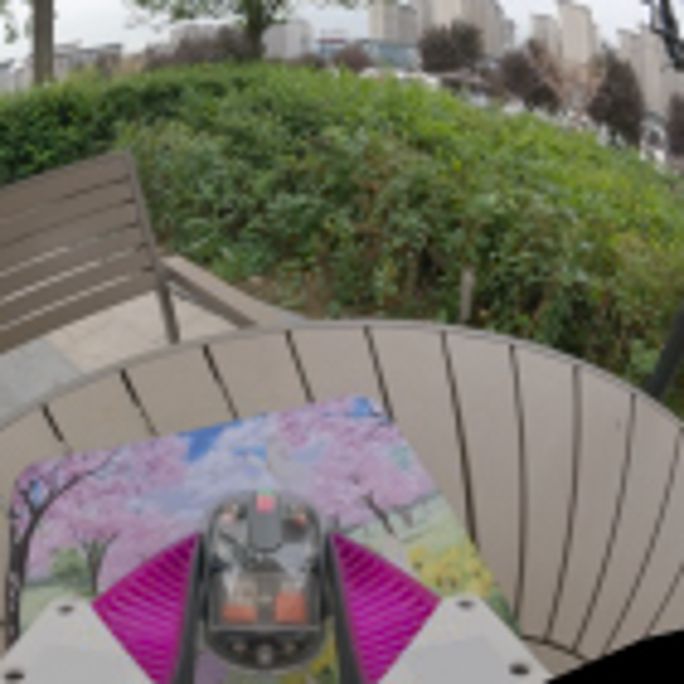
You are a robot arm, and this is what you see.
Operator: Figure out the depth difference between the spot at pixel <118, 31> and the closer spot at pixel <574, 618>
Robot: 3.22 m
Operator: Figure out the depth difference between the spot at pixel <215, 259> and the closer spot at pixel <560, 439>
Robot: 1.77 m
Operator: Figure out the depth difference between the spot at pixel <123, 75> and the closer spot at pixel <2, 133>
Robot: 0.75 m
